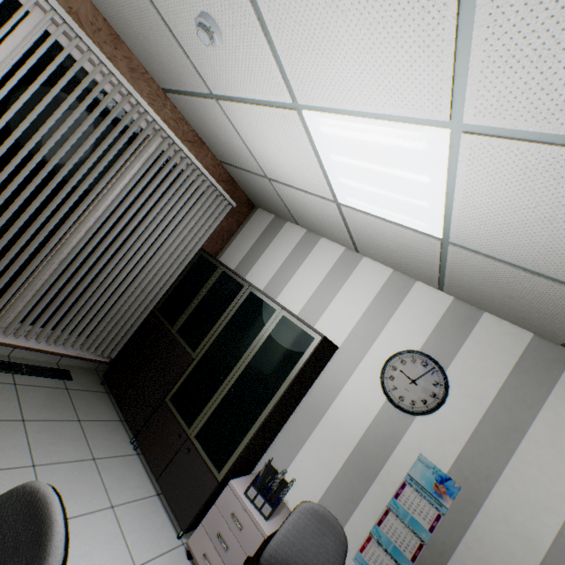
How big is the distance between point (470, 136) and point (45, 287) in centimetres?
380

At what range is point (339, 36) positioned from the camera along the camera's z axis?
126 cm

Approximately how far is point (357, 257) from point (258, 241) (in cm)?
157

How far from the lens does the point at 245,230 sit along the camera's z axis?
4.50m

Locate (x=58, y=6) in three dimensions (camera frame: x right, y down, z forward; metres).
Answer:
(-1.73, -2.13, 2.18)

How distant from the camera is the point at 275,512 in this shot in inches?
98.8

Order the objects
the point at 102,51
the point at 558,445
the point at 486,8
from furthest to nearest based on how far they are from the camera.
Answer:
the point at 102,51, the point at 558,445, the point at 486,8

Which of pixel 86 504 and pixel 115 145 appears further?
pixel 115 145

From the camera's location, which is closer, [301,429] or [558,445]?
[558,445]

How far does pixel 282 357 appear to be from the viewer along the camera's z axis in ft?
9.04

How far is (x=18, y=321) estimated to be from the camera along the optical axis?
2.92m

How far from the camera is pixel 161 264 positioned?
3746mm

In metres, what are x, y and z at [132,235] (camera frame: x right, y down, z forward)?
(-1.79, -0.57, 3.38)

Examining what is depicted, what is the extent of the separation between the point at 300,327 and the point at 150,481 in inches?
85.6

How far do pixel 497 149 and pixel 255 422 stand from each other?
261 cm

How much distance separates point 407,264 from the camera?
284 cm

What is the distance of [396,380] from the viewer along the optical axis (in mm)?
2703

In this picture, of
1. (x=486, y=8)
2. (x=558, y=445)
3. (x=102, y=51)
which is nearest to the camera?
(x=486, y=8)

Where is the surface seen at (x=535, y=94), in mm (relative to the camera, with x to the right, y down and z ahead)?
(888, -662, 992)

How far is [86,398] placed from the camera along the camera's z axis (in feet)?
10.8

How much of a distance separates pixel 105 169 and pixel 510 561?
4.95 m

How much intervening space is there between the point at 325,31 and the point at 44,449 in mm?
3605

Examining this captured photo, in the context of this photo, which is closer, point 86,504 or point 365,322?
point 86,504
